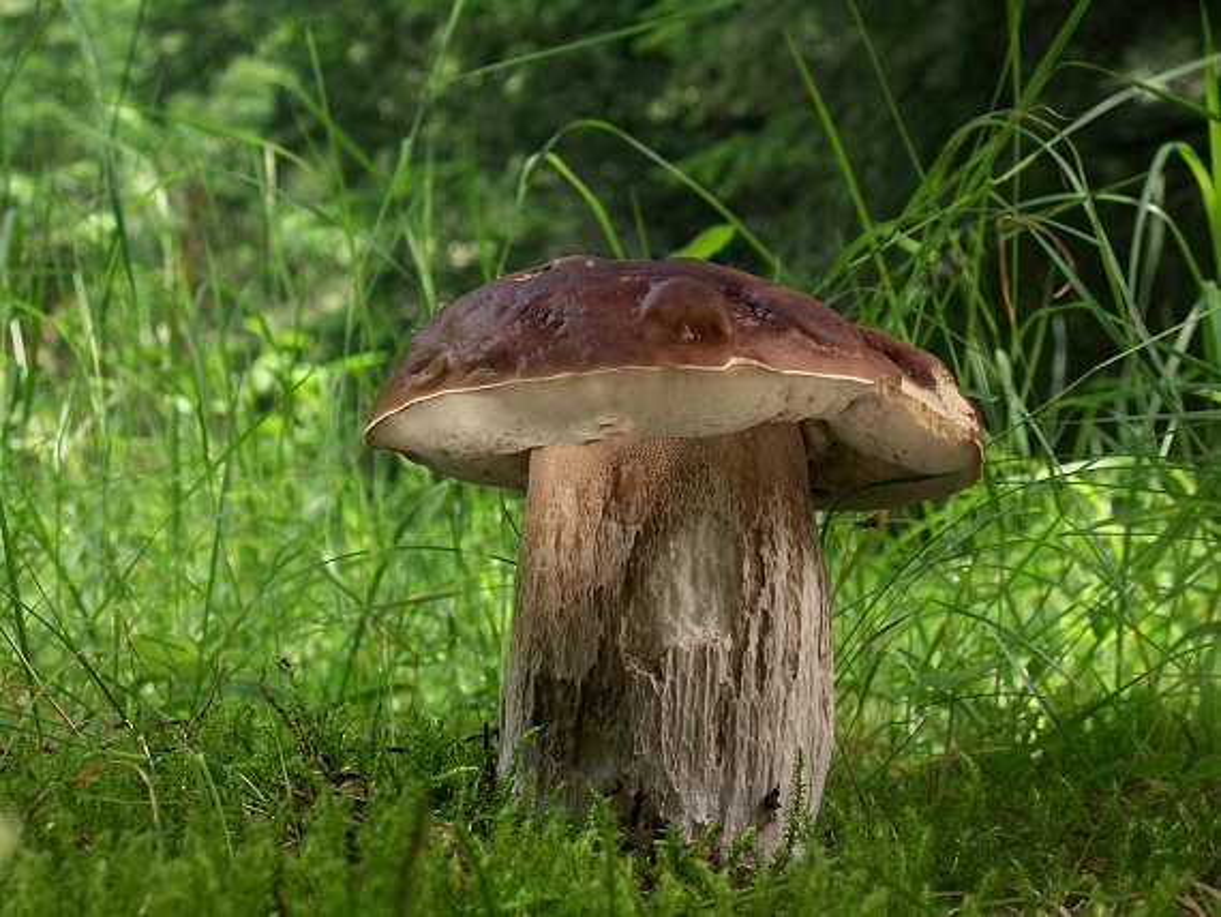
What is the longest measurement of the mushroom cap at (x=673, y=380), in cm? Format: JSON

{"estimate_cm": 13.3}

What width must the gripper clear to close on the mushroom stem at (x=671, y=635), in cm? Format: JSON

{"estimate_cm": 7.9}

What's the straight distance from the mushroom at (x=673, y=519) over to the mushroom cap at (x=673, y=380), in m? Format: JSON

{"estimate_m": 0.057}

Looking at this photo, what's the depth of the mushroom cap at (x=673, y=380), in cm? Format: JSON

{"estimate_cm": 37.7}

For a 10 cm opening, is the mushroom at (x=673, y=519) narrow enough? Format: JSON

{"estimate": false}

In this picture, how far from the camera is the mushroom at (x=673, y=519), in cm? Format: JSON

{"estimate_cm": 42.3}

